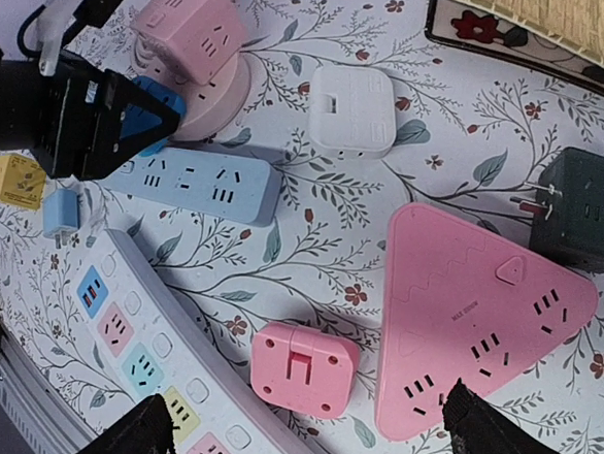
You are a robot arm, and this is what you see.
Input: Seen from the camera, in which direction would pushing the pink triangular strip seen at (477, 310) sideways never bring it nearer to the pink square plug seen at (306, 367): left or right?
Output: right
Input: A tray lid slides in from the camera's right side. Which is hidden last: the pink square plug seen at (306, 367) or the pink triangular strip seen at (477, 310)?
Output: the pink square plug
